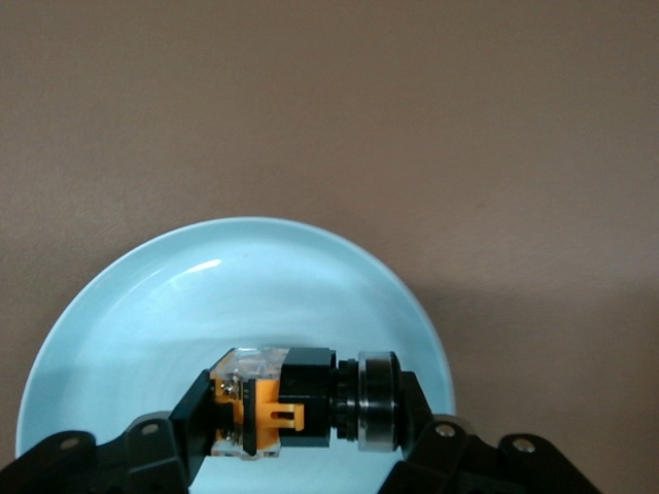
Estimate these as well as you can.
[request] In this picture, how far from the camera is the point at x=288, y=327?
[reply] 19.0 centimetres
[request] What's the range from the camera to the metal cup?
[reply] not in this picture
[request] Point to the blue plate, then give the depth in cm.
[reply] x=123, y=329, 17.6 centimetres
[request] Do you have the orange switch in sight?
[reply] yes
